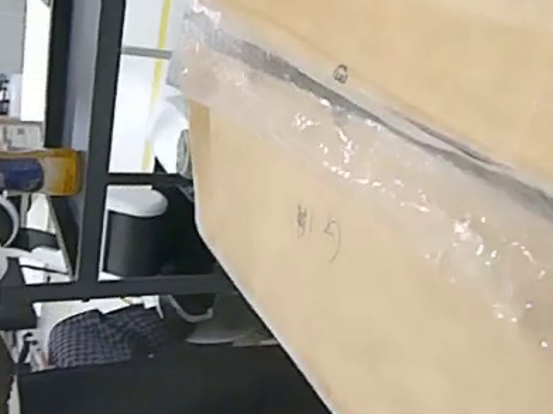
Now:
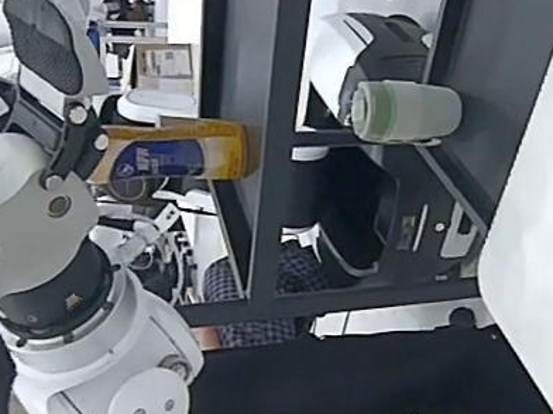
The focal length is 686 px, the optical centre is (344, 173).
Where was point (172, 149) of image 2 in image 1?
[17, 167]
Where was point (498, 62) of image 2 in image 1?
hidden
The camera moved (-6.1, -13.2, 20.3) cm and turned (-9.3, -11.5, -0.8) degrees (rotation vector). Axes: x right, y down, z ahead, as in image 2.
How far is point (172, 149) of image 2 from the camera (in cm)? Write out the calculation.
In image 1: (17, 167)
Lens distortion: small
Without the rotation = (17, 167) rotated by (9.3, 11.5, 0.8) degrees = (171, 55)
Parallax in y = 55 - 149 = -94 px
Pixels from centre = 55 - 173 = -118 px
Depth = (focal length * move down - pixels from centre * move ahead) / parallax = (686 * (-13.2) - (-118) * 20.3) / (-94) = (-9055.2 - (-2395.4)) / (-94) = -6659.8 / (-94) = 70.8 cm
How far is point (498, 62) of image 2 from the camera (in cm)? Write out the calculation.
In image 1: hidden, so can't triangulate
Estimated depth ≈ 79.4 cm
